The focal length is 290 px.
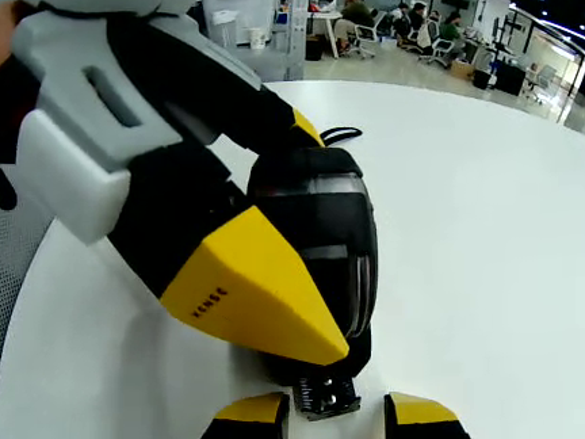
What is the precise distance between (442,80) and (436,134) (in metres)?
3.963

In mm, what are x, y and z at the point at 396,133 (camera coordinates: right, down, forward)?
(113, -100, 299)

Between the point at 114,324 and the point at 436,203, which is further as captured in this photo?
the point at 436,203

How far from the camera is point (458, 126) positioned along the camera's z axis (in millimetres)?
331

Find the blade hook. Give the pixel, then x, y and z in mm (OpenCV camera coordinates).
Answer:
[328, 397], at (13, 73, 102)

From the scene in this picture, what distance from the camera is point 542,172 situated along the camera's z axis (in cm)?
26.5

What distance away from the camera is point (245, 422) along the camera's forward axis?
76mm

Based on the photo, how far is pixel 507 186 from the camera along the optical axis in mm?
235

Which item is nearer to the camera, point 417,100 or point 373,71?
point 417,100

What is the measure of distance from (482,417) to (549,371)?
0.061m

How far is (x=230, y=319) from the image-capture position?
0.060 metres

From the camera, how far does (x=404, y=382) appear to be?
116 millimetres

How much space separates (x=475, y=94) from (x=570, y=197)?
12.578 ft

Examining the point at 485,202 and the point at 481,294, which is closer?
the point at 481,294

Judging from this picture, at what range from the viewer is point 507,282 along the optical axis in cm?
15.3

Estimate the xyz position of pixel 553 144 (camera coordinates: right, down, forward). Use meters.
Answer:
(0.453, -0.160, 0.346)

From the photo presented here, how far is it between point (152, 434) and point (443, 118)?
448 millimetres

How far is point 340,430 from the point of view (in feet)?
0.335
